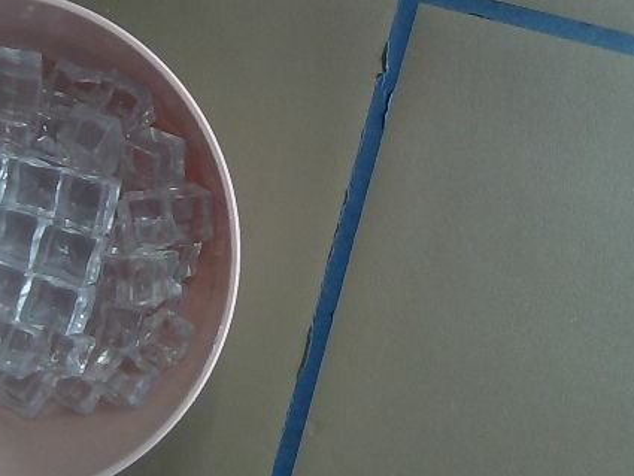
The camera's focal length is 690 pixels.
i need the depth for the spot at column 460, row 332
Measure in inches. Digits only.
14.2
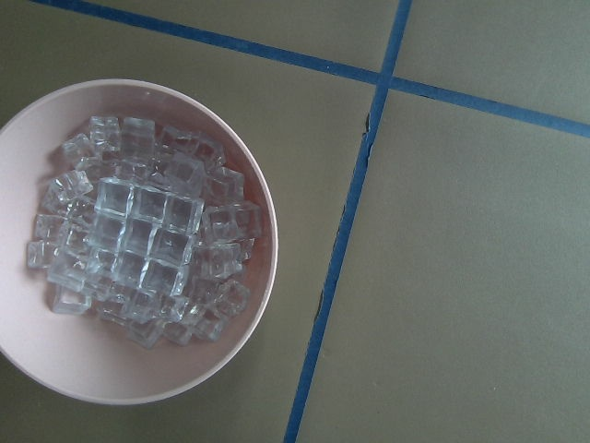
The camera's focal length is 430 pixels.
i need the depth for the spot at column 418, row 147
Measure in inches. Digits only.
13.7
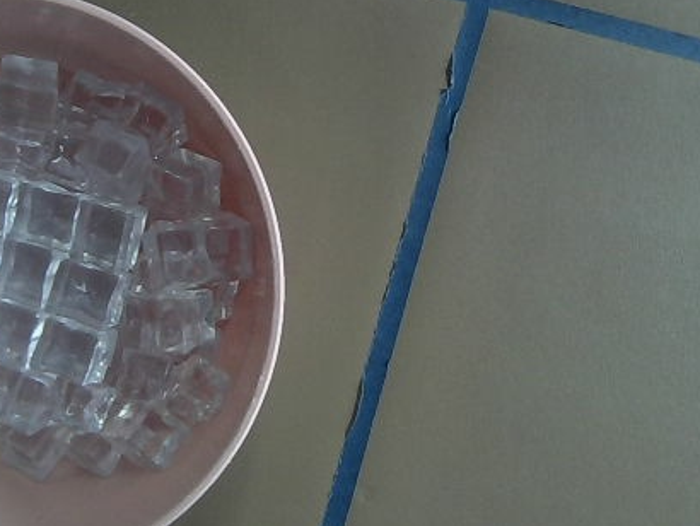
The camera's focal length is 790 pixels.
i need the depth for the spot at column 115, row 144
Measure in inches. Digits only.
11.8
